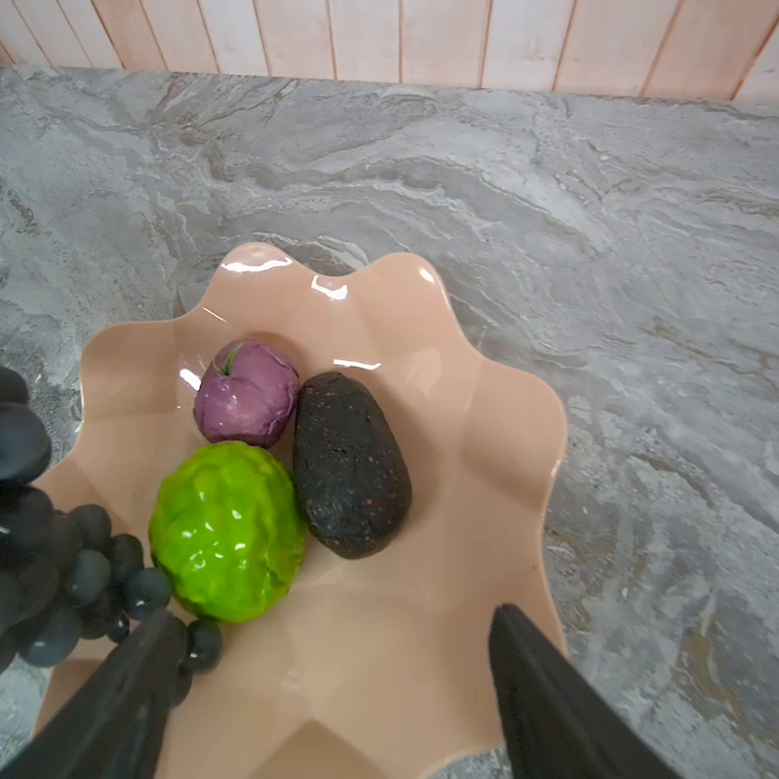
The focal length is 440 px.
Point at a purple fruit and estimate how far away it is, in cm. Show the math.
Location: (250, 382)
Opposite edges: (200, 381), (294, 408)
Span in the image = √((294 − 200)² + (408 − 381)²) = 98 px
Actual span ≈ 4.8 cm
Distance from the camera = focal length × actual span / span in the image = 440 × 4.8 / 98 = 21.6 cm
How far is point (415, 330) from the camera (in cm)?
23.3
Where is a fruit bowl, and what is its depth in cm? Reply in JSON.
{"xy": [349, 688], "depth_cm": 18.1}
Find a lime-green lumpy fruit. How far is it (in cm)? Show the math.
Location: (228, 526)
Opposite edges: (155, 554), (299, 511)
Span in the image = √((299 − 155)² + (554 − 511)²) = 150 px
Actual span ≈ 6.1 cm
Distance from the camera = focal length × actual span / span in the image = 440 × 6.1 / 150 = 17.9 cm
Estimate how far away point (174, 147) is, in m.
0.424
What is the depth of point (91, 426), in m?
0.236
